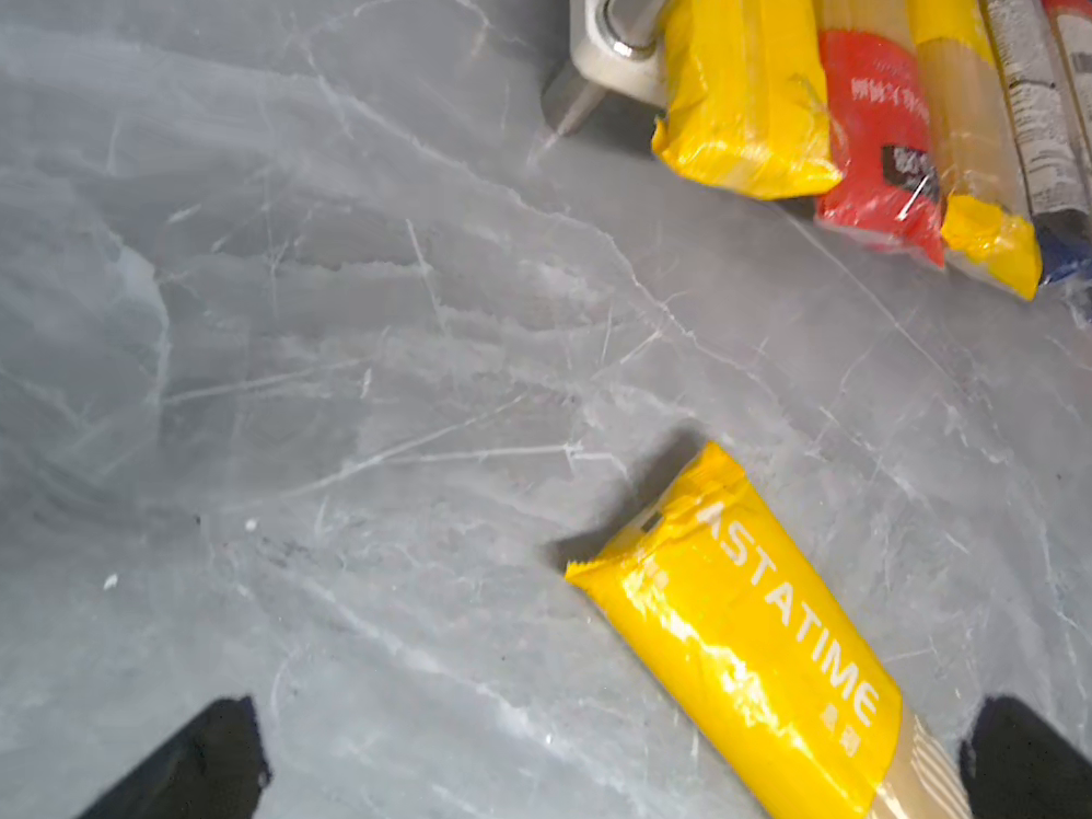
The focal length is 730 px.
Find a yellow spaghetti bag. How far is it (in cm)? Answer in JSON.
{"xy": [704, 586], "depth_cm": 29.5}
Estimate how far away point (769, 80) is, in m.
0.31
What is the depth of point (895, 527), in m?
0.41
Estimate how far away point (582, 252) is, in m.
0.35
